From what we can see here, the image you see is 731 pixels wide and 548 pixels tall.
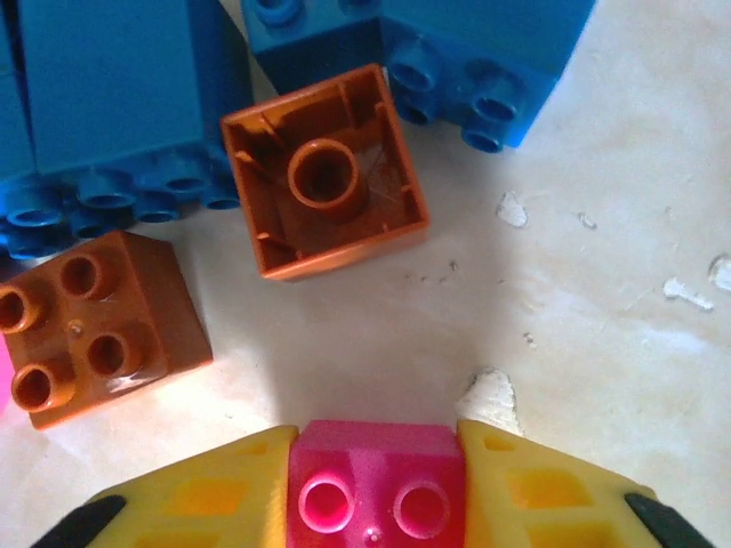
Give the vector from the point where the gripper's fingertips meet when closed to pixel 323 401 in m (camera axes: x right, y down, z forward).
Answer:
(-0.010, -0.008, 0.009)

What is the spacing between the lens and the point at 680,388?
0.093 meters

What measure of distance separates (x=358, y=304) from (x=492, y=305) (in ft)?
0.098

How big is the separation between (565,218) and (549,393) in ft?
0.125

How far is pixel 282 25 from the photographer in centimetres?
8.6

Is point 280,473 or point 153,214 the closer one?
point 280,473

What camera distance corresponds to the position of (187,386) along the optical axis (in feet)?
0.347

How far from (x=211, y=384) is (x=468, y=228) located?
0.069 m

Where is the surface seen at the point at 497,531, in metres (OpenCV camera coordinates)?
(0.016, 0.031, 0.055)

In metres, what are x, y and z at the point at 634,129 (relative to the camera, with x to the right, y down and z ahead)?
(0.059, -0.033, 0.098)

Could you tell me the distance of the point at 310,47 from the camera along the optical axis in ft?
0.293

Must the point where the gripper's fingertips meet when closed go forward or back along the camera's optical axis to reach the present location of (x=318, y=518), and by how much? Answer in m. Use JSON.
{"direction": "back", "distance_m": 0.019}

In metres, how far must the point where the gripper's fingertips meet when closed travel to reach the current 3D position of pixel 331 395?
0.015

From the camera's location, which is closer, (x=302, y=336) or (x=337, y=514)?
(x=337, y=514)

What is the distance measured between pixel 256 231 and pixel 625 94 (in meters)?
0.086

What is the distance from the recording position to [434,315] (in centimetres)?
10.0

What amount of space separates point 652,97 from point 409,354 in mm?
78

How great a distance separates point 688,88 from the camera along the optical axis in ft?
0.319

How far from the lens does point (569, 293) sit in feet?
0.319

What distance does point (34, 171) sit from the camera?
7.9cm

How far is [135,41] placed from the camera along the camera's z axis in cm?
7.8

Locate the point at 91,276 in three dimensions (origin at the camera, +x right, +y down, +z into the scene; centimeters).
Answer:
(-5.6, 0.0, 9.1)

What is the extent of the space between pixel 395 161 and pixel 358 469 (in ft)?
0.190

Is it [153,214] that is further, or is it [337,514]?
[153,214]

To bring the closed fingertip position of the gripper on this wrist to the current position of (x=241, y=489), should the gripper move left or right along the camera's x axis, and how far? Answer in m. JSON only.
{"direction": "left", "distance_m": 0.020}
